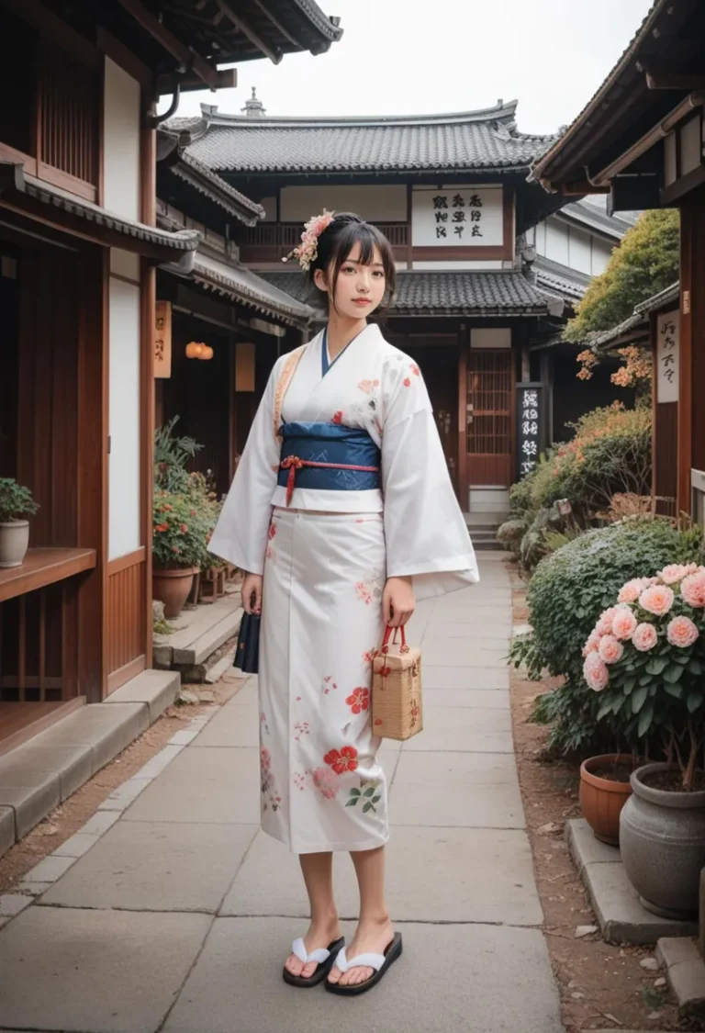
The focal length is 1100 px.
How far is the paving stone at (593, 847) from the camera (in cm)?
433.2
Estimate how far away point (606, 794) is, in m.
4.28
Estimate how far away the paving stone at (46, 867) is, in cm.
434.8
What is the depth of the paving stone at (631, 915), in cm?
367.0
